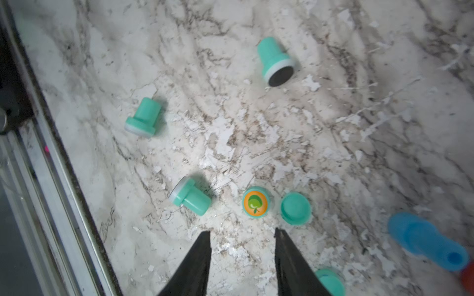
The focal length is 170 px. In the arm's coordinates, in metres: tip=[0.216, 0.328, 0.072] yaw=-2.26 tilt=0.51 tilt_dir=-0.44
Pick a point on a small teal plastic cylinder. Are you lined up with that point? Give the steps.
Small teal plastic cylinder: at (196, 200)
Where the gripper would land: (247, 207)
Offset right in the picture ~ -0.046 m
Offset up in the picture ~ 0.006 m
Picture right, in the arm's axes = (cos(yaw), sin(yaw)) = (cos(-2.26), sin(-2.26)) = (-0.636, -0.772)
Picture up, in the arm's axes = (-sin(yaw), cos(yaw)) = (0.772, -0.636)
Move = offset right * picture right + offset up * picture up = -0.046 * (-0.636, -0.772) + 0.006 * (0.772, -0.636) = (0.034, 0.032) m
Goal = tip + move = (0.216, 0.328) + (0.034, 0.032) = (0.250, 0.360) m
Distance to move = sqrt(0.034**2 + 0.032**2) = 0.047 m
Lined up (within 0.02 m)? 0.047 >= 0.02, so no
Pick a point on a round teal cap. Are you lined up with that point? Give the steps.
Round teal cap: at (295, 204)
Where the gripper would land: (247, 207)
Offset right in the picture ~ 0.043 m
Offset up in the picture ~ 0.004 m
Picture right, in the arm's axes = (cos(yaw), sin(yaw)) = (cos(-2.26), sin(-2.26)) = (-0.636, -0.772)
Picture up, in the arm's axes = (-sin(yaw), cos(yaw)) = (0.772, -0.636)
Move = offset right * picture right + offset up * picture up = 0.043 * (-0.636, -0.772) + 0.004 * (0.772, -0.636) = (-0.024, -0.036) m
Goal = tip + move = (0.216, 0.328) + (-0.024, -0.036) = (0.192, 0.292) m
Distance to move = sqrt((-0.024)**2 + (-0.036)**2) = 0.043 m
Lined up (within 0.02 m)? 0.043 >= 0.02, so no
